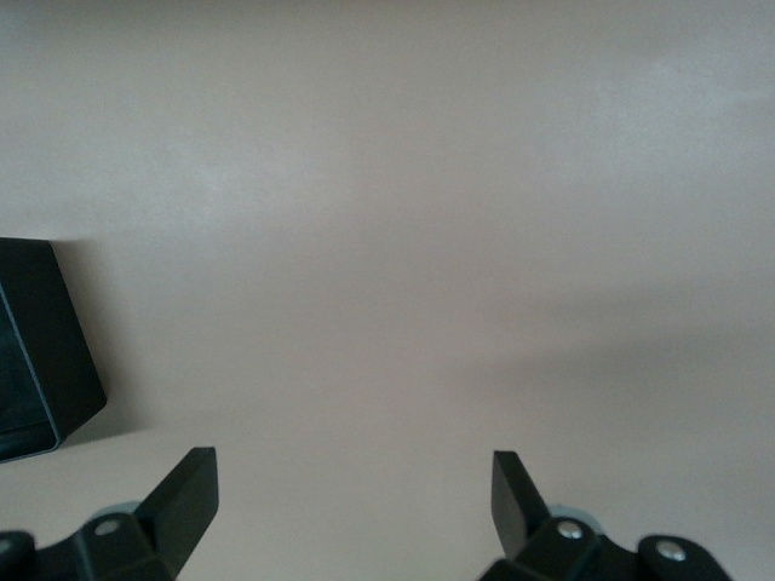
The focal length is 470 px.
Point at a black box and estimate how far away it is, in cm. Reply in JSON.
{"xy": [52, 392], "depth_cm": 50.7}
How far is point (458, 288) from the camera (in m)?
0.570
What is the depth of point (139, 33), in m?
0.532
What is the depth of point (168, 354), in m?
0.588
